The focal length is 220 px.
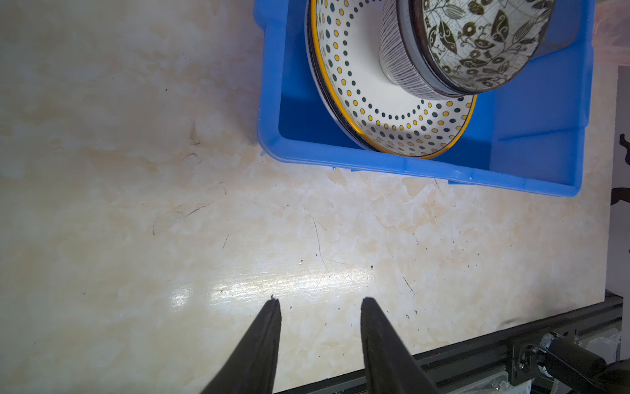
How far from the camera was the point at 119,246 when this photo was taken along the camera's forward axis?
18.7cm

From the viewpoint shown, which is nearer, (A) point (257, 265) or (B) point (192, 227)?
(B) point (192, 227)

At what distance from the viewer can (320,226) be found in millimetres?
249

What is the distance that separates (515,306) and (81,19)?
25.45 inches

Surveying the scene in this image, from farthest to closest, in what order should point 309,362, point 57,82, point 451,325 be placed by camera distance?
point 451,325 → point 309,362 → point 57,82

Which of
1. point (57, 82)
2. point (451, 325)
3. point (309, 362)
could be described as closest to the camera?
point (57, 82)

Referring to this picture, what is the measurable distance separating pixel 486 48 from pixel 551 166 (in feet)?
0.595

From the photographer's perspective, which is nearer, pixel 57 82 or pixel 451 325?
pixel 57 82

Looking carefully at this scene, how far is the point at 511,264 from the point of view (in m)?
0.371

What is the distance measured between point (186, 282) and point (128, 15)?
0.726 feet

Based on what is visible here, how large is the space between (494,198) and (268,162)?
1.168ft

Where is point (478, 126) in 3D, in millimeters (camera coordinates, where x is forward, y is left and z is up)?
(326, -238, 85)

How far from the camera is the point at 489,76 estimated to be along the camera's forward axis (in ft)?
0.592

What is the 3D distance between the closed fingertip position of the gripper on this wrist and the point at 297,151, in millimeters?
85

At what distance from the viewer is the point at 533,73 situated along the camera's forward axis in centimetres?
29.5

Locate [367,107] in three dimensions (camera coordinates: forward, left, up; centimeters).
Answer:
(22.0, -5.0, 7.6)

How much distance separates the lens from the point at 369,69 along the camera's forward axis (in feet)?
0.727

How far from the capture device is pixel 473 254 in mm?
338

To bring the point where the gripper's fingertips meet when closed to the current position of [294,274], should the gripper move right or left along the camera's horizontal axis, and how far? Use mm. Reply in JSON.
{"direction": "left", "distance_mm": 24}

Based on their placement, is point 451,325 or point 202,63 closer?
point 202,63

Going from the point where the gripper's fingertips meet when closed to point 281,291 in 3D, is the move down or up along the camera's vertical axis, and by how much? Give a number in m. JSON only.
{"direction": "down", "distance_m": 0.052}

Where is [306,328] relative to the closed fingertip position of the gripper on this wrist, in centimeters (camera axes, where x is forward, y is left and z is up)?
(15.4, 1.2, -9.6)

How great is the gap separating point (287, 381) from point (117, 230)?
0.220 m

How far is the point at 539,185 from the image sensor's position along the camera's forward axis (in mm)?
227

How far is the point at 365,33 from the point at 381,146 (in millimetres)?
111

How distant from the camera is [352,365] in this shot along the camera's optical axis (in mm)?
270

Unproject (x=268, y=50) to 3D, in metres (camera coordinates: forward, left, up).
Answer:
(0.130, 0.029, 0.076)
